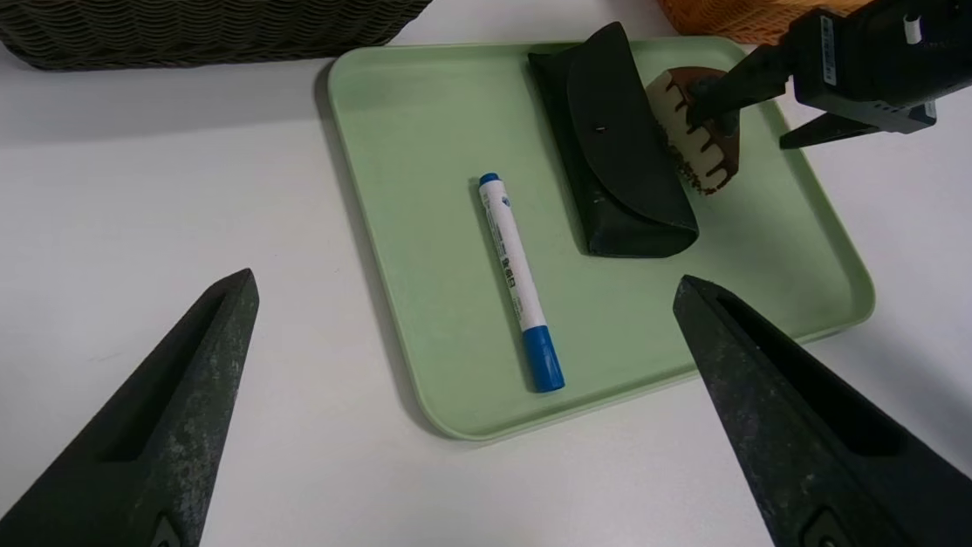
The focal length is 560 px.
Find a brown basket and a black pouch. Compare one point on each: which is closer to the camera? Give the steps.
Brown basket: at (74, 30), depth: about 29.3 cm
Black pouch: at (620, 169), depth: about 37.2 cm
Comparison: 29.3 < 37.2
Answer: brown basket
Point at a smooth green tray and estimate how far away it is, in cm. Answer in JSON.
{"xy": [434, 104], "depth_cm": 39.3}
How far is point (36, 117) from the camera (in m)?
0.319
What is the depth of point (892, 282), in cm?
45.3
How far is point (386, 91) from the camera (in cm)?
38.5
